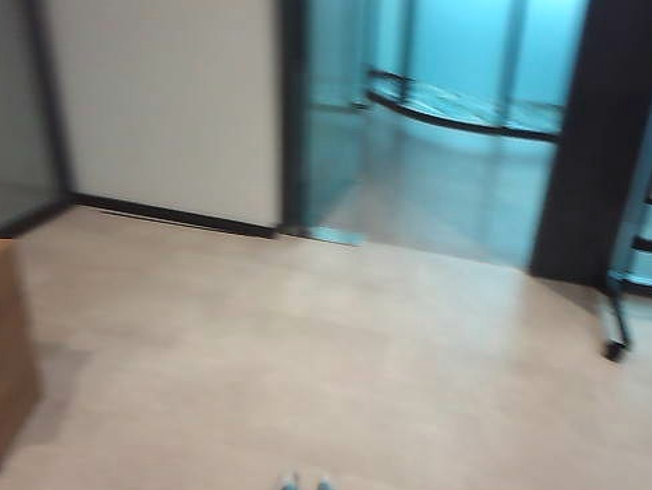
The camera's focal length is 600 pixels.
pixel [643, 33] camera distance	1949 millimetres
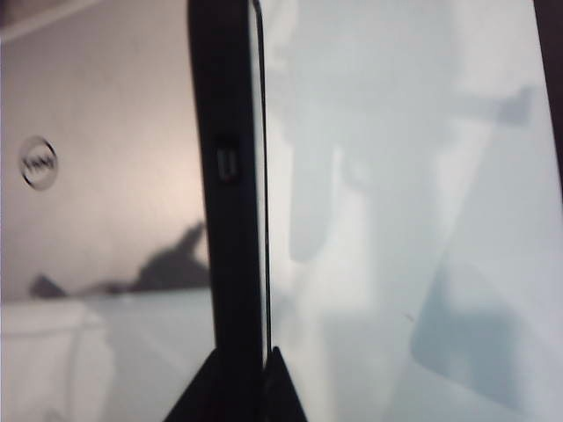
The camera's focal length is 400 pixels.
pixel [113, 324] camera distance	326 millimetres
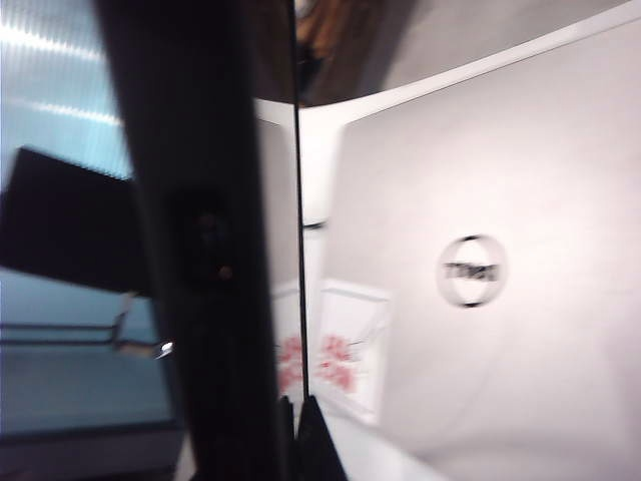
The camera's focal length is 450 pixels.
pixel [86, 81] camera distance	2124 millimetres
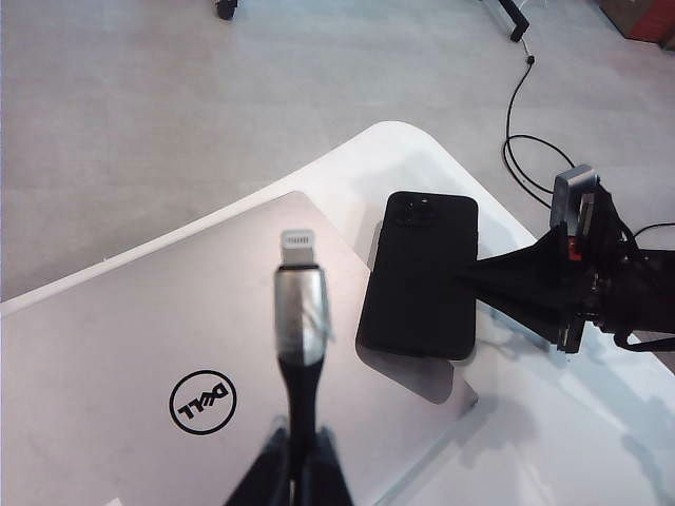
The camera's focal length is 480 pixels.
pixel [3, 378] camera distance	278 millimetres
